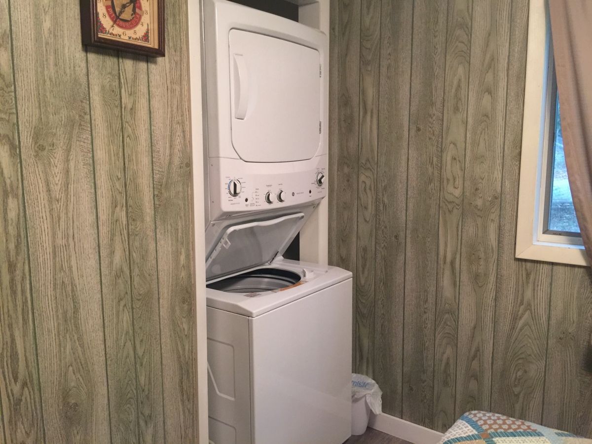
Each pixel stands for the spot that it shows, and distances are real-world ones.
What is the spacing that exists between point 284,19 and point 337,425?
5.61 ft

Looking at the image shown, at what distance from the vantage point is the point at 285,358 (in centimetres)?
203

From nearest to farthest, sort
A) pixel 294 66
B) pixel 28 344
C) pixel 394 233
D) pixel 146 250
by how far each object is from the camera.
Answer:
pixel 28 344, pixel 146 250, pixel 294 66, pixel 394 233

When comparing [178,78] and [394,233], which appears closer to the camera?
[178,78]

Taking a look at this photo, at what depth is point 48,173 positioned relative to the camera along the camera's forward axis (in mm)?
1402

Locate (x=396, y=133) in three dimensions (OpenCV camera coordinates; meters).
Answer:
(0.46, -0.40, 2.43)

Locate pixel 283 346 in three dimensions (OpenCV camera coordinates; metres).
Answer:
(-0.05, 0.46, 2.01)

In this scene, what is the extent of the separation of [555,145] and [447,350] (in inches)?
38.8

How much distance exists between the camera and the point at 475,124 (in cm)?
222

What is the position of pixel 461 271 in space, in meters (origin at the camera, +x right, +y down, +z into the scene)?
(0.71, 0.21, 2.33)

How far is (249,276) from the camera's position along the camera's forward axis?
2.39 metres

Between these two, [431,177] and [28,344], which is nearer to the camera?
[28,344]

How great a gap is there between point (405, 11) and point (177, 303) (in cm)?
157

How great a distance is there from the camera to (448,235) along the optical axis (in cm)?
235

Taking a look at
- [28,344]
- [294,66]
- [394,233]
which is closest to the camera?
[28,344]

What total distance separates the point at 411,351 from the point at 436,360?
5.0 inches

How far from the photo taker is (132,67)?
1.57m

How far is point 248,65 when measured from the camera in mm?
1908

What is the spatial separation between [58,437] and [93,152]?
0.79 m

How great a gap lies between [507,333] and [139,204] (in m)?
1.57

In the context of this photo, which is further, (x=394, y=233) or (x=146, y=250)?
(x=394, y=233)

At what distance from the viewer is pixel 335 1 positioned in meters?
2.54

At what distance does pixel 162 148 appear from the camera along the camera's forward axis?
169 centimetres
